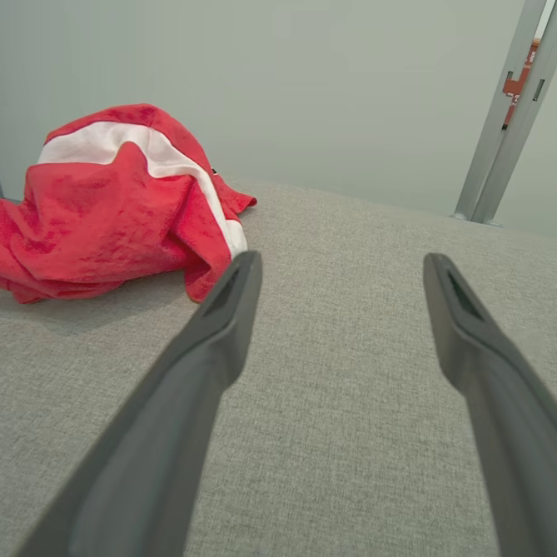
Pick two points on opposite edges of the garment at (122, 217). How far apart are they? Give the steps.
True size ≈ 15.6 cm
Edges: (40, 299), (198, 143)
Apparent size = √((198 - 40)² + (299 - 143)²) = 222 px
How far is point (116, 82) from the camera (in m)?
0.734
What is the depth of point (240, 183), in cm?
45.9
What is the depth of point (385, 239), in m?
0.384
